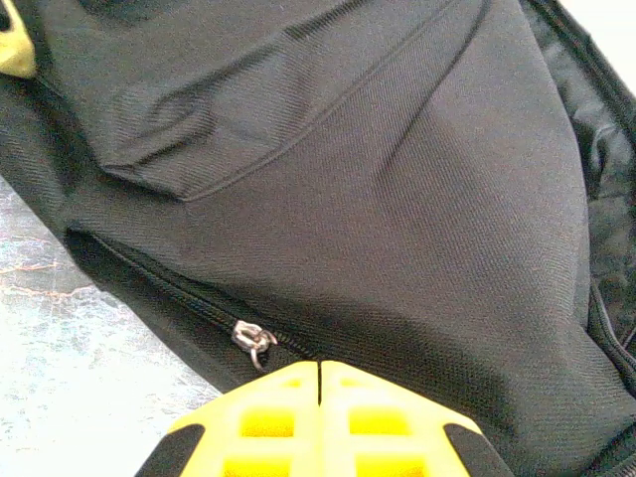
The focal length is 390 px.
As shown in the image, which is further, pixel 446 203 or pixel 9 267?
pixel 9 267

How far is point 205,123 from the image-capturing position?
0.146m

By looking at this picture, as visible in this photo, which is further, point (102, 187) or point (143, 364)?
point (143, 364)

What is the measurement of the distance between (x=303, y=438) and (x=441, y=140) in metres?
0.130

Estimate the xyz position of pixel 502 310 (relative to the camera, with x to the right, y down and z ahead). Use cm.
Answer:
(6.1, 2.5, 13.0)

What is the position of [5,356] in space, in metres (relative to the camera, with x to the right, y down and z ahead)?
(-0.166, 0.064, 0.202)

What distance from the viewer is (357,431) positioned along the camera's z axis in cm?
7.2

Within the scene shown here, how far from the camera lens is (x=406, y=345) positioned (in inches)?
4.95

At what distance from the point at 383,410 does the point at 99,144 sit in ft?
0.413

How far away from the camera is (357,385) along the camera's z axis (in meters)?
0.079

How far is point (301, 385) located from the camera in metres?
0.079

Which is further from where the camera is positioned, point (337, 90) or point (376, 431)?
point (337, 90)

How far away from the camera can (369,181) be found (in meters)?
0.150

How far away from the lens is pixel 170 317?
0.142 meters

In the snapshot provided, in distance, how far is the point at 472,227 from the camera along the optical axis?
0.141 m

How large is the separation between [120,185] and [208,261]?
0.046m

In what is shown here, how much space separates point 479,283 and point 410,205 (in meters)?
0.037

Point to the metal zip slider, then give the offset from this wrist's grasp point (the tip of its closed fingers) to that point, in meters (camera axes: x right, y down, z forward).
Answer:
[253,339], offset (-0.024, 0.000, 0.039)
